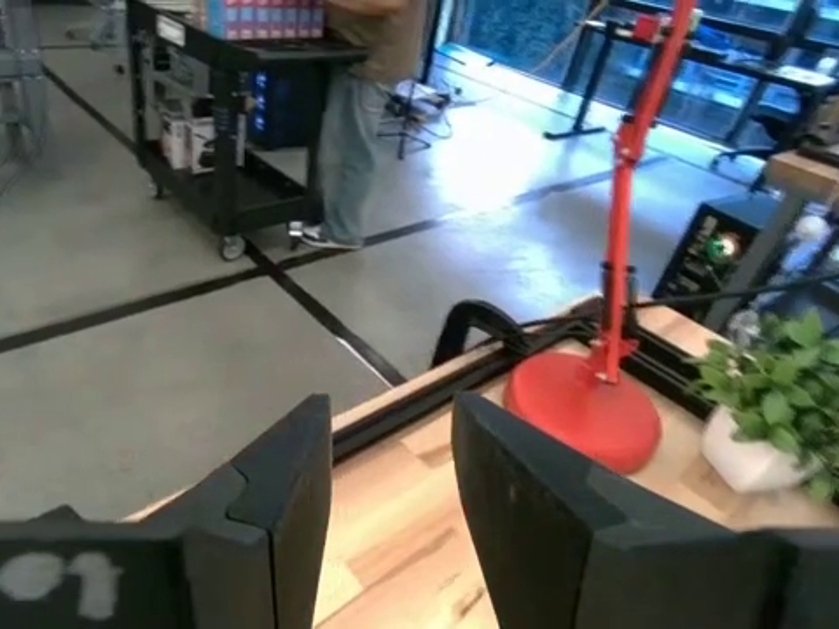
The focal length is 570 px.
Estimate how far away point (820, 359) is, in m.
0.438
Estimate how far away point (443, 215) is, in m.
3.042
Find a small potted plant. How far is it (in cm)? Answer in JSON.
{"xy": [803, 421], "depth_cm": 44.9}
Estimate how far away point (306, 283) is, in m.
2.307
